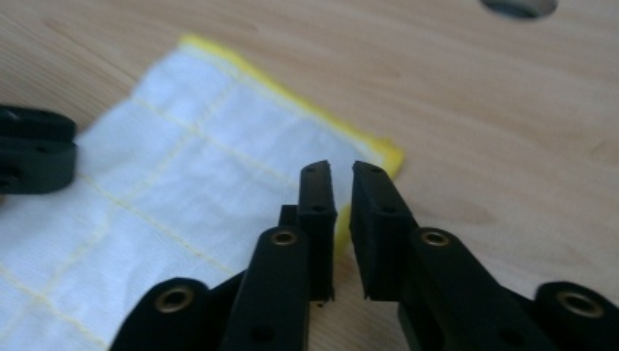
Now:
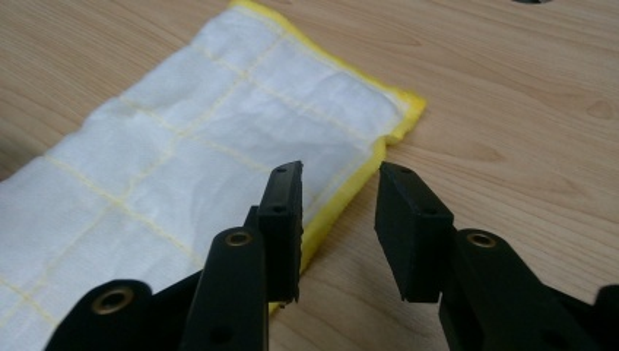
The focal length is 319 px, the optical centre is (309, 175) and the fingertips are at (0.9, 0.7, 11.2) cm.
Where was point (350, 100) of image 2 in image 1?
[316, 155]
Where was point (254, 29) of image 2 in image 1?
[206, 73]
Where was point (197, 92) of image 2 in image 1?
[139, 154]
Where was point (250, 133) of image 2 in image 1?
[196, 205]
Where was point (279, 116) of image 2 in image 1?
[232, 180]
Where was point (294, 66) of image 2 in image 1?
[252, 115]
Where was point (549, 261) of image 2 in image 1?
out of view
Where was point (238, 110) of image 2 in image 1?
[186, 172]
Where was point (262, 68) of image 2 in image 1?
[214, 119]
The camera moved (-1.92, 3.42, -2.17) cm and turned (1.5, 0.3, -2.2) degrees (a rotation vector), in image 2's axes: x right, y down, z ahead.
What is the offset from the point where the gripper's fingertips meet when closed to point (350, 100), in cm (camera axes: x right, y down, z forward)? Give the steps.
Same point in image 1: (316, 155)
Lens distortion: small
With the camera's turn undone = (316, 155) rotated by (-1.5, -0.3, 2.2) degrees = (315, 164)
Parallax in y = 164 - 100 = 64 px
Pixels from centre = 164 - 175 = -11 px
Depth = (focal length · move down - pixels from centre · move ahead) / parallax = (319 · 3.42 - (-11) · (-2.17)) / 64 = (1090.98 - 23.87) / 64 = 1067.11 / 64 = 16.7 cm
Right of the camera = (x - centre x) · depth / focal length = (350 - 309) · 16.7 / 319 = 2.1 cm
Down from the camera = (y - centre y) · depth / focal length = (100 - 175) · 16.7 / 319 = -3.9 cm
From the fingertips = (right, down, depth) - fingertips = (2.1, -3.9, 16.7) - (0.9, 0.7, 11.2) = (1.2, -4.6, 5.5) cm
Between the fingers? no
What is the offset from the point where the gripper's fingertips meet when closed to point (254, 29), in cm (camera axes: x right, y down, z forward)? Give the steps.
Same point in image 1: (206, 73)
Lens distortion: small
With the camera's turn undone = (206, 73) rotated by (-1.5, -0.3, 2.2) degrees = (209, 78)
Parallax in y = 78 - 29 = 49 px
Pixels from centre = 78 - 175 = -97 px
Depth = (focal length · move down - pixels from centre · move ahead) / parallax = (319 · 3.42 - (-97) · (-2.17)) / 49 = (1090.98 - 210.49) / 49 = 880.49 / 49 = 18.0 cm
Right of the camera = (x - centre x) · depth / focal length = (254 - 309) · 18.0 / 319 = -3.1 cm
Down from the camera = (y - centre y) · depth / focal length = (29 - 175) · 18.0 / 319 = -8.2 cm
From the fingertips = (right, down, depth) - fingertips = (-3.1, -8.2, 18.0) - (0.9, 0.7, 11.2) = (-4.0, -8.9, 6.8) cm
Between the fingers? no
